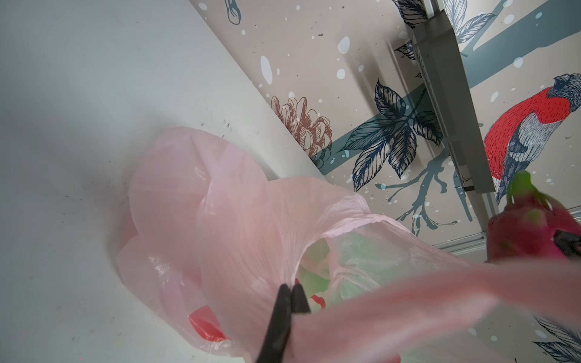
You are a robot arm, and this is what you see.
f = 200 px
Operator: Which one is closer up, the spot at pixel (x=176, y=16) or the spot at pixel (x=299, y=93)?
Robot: the spot at pixel (x=176, y=16)
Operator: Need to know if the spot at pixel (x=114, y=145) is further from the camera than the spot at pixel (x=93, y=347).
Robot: yes
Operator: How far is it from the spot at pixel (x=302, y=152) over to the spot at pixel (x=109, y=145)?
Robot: 49.0 centimetres
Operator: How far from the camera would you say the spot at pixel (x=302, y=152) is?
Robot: 64.7 centimetres
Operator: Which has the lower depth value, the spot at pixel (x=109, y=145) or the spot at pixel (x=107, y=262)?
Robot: the spot at pixel (x=107, y=262)
